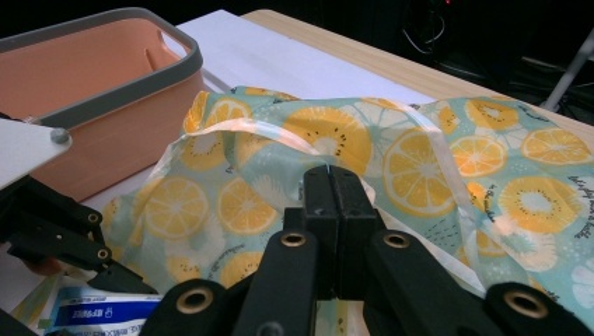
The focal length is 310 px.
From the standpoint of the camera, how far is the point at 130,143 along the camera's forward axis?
0.882ft

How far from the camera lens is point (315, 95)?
36.3cm

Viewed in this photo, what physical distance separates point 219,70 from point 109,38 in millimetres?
132

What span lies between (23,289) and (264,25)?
1.612 ft

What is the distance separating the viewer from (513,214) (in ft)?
0.765

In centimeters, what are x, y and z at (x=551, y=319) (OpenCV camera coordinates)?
(4.2, 2.5, 5.0)

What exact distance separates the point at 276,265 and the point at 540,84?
2.022m

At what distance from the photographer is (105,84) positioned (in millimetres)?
379

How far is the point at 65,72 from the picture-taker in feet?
1.143

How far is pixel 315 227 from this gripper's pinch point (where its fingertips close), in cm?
3.6

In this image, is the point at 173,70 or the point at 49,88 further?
the point at 49,88

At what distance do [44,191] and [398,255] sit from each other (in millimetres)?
191

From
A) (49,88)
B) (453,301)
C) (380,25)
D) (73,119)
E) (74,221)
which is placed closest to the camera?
(453,301)

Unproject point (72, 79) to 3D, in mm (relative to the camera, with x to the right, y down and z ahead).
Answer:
(-264, -104, 355)

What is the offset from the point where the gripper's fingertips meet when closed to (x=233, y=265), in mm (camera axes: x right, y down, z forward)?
(-52, 60, 96)

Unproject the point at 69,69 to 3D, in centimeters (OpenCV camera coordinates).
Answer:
(-26.3, -11.4, 34.9)

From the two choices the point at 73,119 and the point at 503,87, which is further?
the point at 503,87

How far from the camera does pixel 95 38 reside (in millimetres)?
347

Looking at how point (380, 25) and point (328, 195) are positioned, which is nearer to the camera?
point (328, 195)

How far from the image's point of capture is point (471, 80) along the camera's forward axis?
4.748ft

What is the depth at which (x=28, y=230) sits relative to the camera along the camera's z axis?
15.5cm

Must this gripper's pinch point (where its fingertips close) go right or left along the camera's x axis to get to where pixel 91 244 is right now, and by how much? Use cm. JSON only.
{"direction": "left", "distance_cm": 12.6}

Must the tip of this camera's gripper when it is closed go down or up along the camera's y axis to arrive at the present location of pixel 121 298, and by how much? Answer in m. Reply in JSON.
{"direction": "down", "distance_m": 0.069}

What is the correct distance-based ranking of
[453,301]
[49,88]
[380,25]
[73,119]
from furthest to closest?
[380,25] > [49,88] > [73,119] > [453,301]

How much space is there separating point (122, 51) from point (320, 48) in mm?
270

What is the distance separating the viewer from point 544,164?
0.254 meters

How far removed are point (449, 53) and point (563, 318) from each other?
5.924 feet
